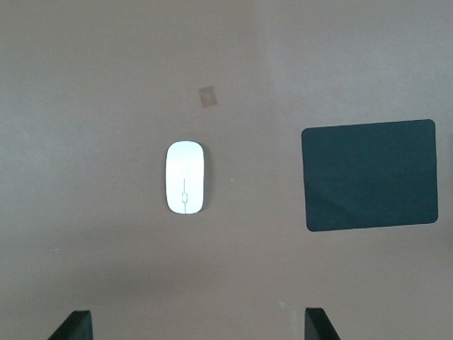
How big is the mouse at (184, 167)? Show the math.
Real size ≈ 11.2 cm
Edges: (184, 141), (184, 214)
Apparent size = 214 - 141 = 73 px
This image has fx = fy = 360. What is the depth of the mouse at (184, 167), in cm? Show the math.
Distance = focal length * real size / apparent size = 360 * 11.2 / 73 = 55.2 cm
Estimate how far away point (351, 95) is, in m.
0.552
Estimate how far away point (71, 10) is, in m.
0.546
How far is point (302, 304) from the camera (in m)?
0.584
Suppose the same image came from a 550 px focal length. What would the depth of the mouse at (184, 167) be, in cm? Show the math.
Distance = focal length * real size / apparent size = 550 * 11.2 / 73 = 84.4 cm
